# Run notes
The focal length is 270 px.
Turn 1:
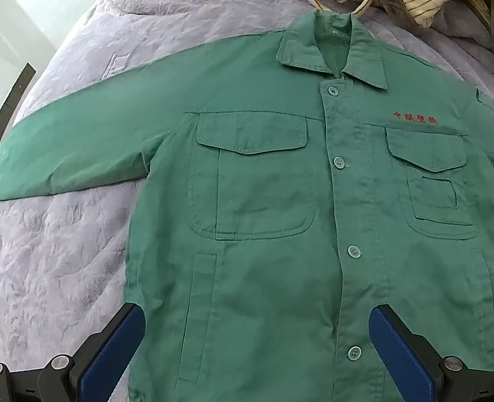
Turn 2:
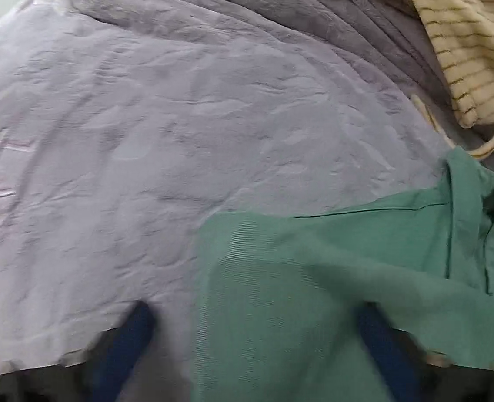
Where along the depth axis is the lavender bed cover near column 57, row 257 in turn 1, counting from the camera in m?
0.296 meters
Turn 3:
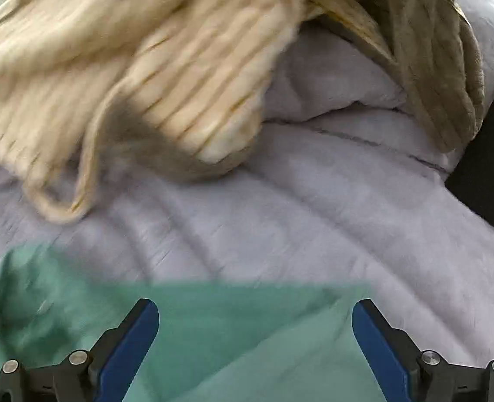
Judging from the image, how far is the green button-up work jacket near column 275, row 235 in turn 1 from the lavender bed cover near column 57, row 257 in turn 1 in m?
0.293 meters
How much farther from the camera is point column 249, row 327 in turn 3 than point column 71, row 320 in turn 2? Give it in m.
0.082 meters
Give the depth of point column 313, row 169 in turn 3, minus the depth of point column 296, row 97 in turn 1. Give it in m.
-0.070 meters
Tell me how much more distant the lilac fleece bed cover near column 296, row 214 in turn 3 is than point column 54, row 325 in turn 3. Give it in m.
0.085 meters
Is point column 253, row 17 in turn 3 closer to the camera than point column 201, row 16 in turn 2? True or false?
true
